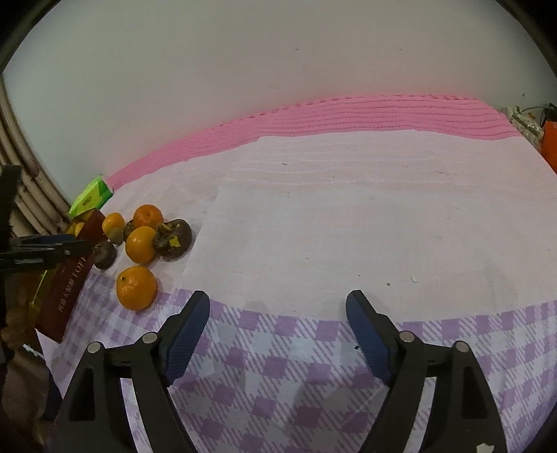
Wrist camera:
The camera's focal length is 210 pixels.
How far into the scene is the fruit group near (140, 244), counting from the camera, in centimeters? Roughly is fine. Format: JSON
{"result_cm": 18}
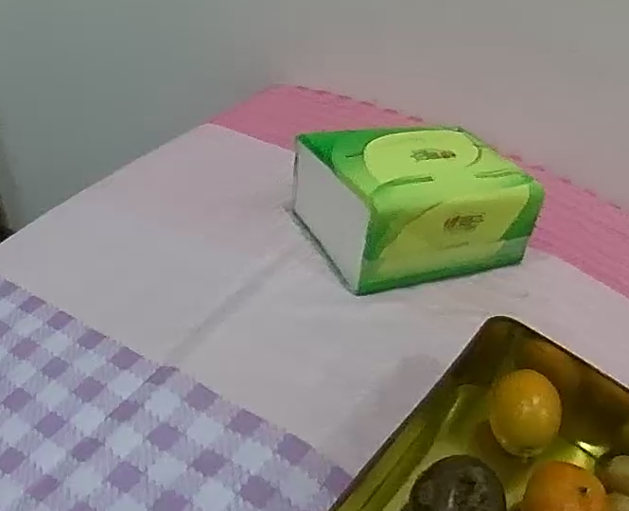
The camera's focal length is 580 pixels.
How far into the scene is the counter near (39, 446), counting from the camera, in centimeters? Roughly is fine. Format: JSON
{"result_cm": 23}
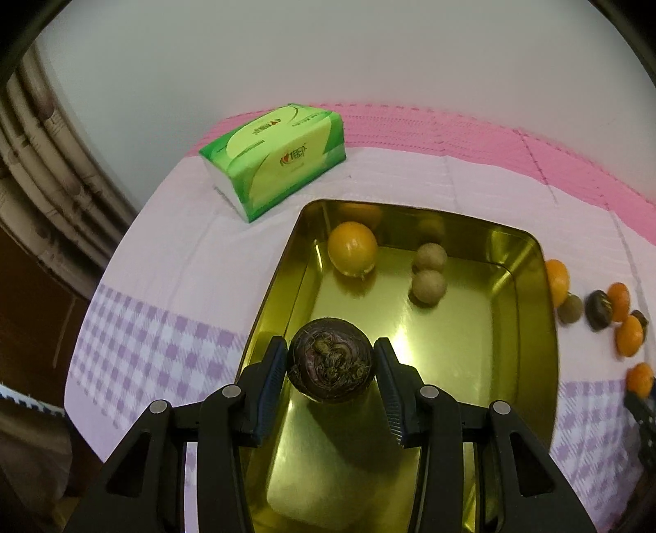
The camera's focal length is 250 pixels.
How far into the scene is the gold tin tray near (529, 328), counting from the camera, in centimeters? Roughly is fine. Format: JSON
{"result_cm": 13}
